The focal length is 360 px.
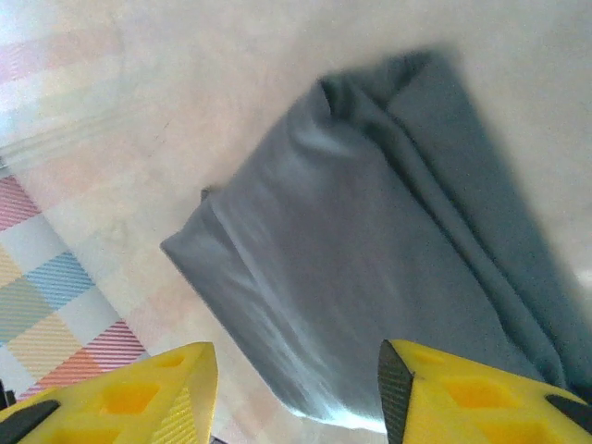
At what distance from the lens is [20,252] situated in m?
0.67

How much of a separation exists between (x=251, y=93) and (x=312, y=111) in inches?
2.71

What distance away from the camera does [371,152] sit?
15.7 centimetres

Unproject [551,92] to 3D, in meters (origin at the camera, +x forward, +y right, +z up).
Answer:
(0.126, 0.091, 0.045)

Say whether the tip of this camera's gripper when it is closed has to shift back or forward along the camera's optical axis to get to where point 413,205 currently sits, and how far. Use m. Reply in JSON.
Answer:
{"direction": "forward", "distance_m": 0.068}

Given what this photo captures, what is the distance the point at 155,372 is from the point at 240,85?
6.92 inches

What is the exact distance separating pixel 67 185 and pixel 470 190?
50.7 centimetres

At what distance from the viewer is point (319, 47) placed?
0.554 ft

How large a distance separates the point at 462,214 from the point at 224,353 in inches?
14.73

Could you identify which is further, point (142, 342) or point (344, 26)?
point (142, 342)

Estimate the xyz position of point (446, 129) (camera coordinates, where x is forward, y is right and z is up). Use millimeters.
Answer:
(151, 65, 39)

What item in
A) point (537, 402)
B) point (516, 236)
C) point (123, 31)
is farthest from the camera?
point (123, 31)

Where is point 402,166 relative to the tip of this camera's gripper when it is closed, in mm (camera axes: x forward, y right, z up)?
(67, 48, 60)

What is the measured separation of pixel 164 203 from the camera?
1.128 ft

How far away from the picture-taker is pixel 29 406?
0.205ft

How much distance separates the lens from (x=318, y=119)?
15.4 centimetres

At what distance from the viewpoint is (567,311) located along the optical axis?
15.8 centimetres

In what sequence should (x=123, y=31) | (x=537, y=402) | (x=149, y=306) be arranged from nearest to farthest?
(x=537, y=402)
(x=123, y=31)
(x=149, y=306)

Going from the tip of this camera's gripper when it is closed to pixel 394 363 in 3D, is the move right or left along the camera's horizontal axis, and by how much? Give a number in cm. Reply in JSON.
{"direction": "right", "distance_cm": 2.1}

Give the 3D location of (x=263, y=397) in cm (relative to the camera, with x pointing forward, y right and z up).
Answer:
(45.0, -3.5, -21.6)

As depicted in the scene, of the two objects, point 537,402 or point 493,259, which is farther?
point 493,259

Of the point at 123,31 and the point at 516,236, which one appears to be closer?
the point at 516,236

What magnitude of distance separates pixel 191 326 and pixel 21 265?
0.42m

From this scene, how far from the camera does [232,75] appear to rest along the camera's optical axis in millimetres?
209

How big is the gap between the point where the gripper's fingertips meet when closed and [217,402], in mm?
580

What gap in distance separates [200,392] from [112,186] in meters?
0.37

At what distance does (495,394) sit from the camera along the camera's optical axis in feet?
0.22
